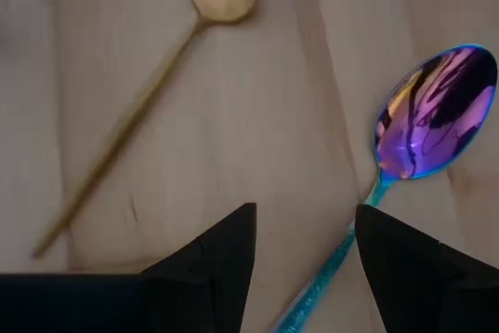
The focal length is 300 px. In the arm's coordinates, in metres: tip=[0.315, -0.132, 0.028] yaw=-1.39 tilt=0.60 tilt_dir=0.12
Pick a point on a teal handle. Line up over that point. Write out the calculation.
Teal handle: at (330, 271)
Where the gripper would land: (301, 226)
Offset right in the image: about 0.014 m
Offset up in the image: about -0.020 m
Image right, in the arm's axes = (cos(yaw), sin(yaw)) = (cos(-1.39), sin(-1.39)) = (0.180, -0.984)
Image up, in the arm's axes = (-sin(yaw), cos(yaw)) = (0.984, 0.180)
Move = offset right * image right + offset up * image up = 0.014 * (0.180, -0.984) + (-0.020) * (0.984, 0.180) = (-0.017, -0.017) m
New position = tip + move = (0.315, -0.132) + (-0.017, -0.017) = (0.298, -0.149) m
Length of the move = sqrt((-0.017)^2 + (-0.017)^2) = 0.024 m
Lined up before the move (within 0.02 m)? 0.024 >= 0.02, so no
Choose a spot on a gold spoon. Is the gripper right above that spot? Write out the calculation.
Gold spoon: at (138, 113)
Where the gripper would land: (301, 226)
Offset right in the image: about -0.082 m
Offset up in the image: about 0.056 m
Image right, in the arm's axes = (cos(yaw), sin(yaw)) = (cos(-1.39), sin(-1.39)) = (0.180, -0.984)
Image up, in the arm's axes = (-sin(yaw), cos(yaw)) = (0.984, 0.180)
Move = offset right * image right + offset up * image up = -0.082 * (0.180, -0.984) + 0.056 * (0.984, 0.180) = (0.040, 0.091) m
New position = tip + move = (0.315, -0.132) + (0.040, 0.091) = (0.355, -0.041) m
Length of the move = sqrt(0.040^2 + 0.091^2) = 0.099 m
Lined up (within 0.02 m)? 0.099 >= 0.02, so no
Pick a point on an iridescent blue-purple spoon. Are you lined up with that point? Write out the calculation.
Iridescent blue-purple spoon: at (439, 110)
Where the gripper would land: (301, 226)
Offset right in the image: about 0.059 m
Offset up in the image: about 0.050 m
Image right, in the arm's axes = (cos(yaw), sin(yaw)) = (cos(-1.39), sin(-1.39)) = (0.180, -0.984)
Image up, in the arm's axes = (-sin(yaw), cos(yaw)) = (0.984, 0.180)
Move = offset right * image right + offset up * image up = 0.059 * (0.180, -0.984) + 0.050 * (0.984, 0.180) = (0.060, -0.049) m
New position = tip + move = (0.315, -0.132) + (0.060, -0.049) = (0.375, -0.181) m
Length of the move = sqrt(0.060^2 + (-0.049)^2) = 0.077 m
Lined up (within 0.02 m)? 0.077 >= 0.02, so no
